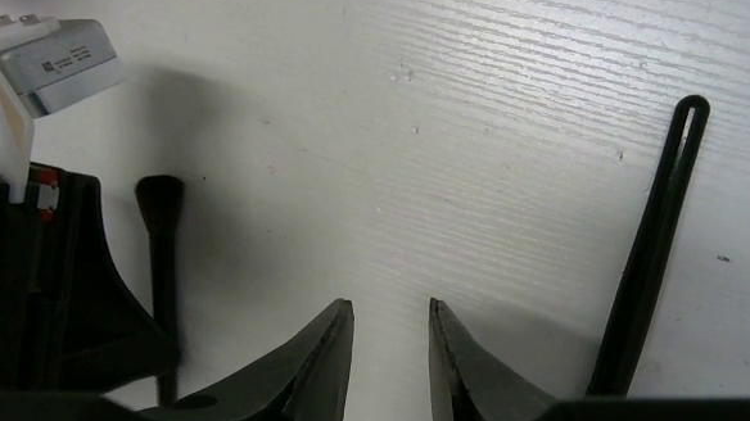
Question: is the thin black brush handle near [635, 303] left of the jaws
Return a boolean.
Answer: false

